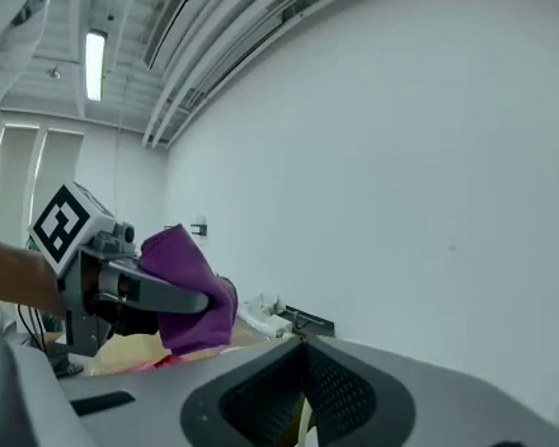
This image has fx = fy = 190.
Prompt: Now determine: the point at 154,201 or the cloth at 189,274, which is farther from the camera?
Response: the point at 154,201

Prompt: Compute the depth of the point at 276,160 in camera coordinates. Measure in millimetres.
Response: about 1054 millimetres

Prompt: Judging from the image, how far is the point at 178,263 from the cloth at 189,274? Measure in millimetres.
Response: about 15 millimetres

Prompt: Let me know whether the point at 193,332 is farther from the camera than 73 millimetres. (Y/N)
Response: Y

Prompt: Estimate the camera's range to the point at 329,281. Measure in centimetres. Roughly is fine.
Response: about 75 centimetres

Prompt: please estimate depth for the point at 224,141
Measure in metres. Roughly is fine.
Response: about 1.55 metres

